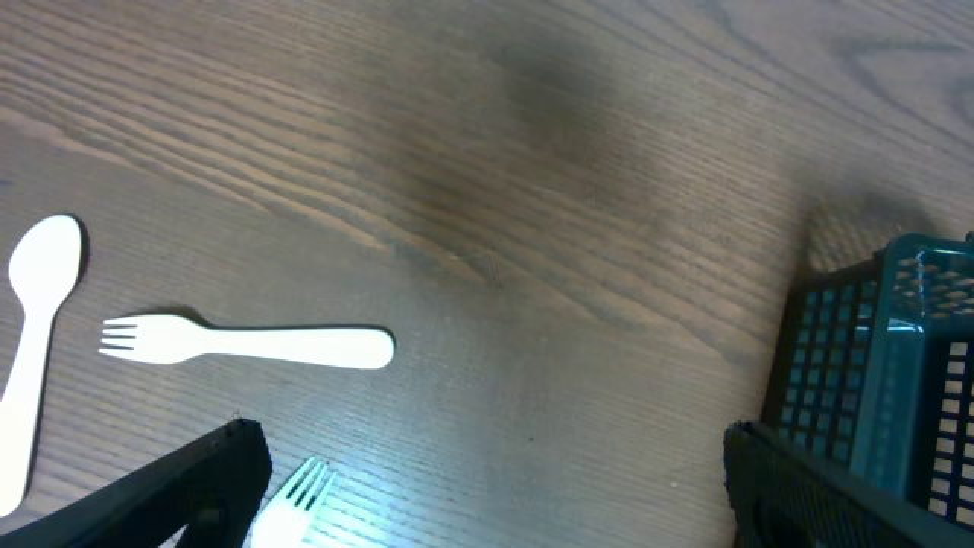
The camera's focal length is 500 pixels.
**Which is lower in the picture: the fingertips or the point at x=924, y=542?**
The point at x=924, y=542

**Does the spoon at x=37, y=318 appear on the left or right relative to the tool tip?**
left

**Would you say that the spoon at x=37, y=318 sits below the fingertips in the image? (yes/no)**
No

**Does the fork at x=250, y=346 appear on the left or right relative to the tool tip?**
left

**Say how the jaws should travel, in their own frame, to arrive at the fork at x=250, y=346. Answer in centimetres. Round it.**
left: 14 / down: 9 / forward: 16

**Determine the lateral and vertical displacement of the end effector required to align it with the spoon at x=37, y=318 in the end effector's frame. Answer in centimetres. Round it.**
left: 25 / down: 7

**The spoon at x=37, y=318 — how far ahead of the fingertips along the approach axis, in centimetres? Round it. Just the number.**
16

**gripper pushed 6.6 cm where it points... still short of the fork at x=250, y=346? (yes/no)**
Yes

